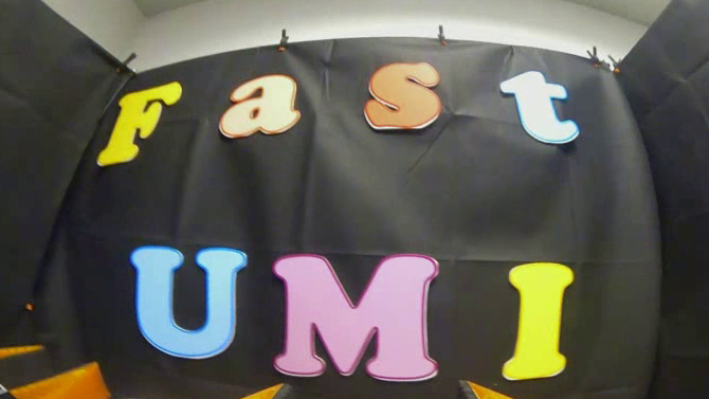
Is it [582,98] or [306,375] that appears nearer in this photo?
[306,375]

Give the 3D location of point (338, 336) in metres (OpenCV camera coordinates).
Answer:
(-0.037, 0.317, 0.645)

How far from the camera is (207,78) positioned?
3.337 feet

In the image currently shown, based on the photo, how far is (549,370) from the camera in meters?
0.565

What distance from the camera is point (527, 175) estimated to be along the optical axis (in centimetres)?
76.9

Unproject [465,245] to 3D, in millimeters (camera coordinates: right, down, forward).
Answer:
(244, 111, 712)

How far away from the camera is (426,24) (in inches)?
44.77

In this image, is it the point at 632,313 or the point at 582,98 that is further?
the point at 582,98

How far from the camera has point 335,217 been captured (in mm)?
763

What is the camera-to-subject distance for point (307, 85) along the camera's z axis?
961 millimetres

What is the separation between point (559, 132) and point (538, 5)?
100.9 cm

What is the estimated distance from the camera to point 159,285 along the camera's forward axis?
710 millimetres

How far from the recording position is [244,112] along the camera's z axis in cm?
93.0

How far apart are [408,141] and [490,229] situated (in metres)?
0.323

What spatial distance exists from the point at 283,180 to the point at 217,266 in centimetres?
27.8

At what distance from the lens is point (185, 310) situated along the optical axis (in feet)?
2.244

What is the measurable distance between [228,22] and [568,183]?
1444mm

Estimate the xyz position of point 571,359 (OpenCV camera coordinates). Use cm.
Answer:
(49.3, 39.6, 56.9)

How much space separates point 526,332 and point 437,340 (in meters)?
0.203

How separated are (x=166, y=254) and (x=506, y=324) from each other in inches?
32.26
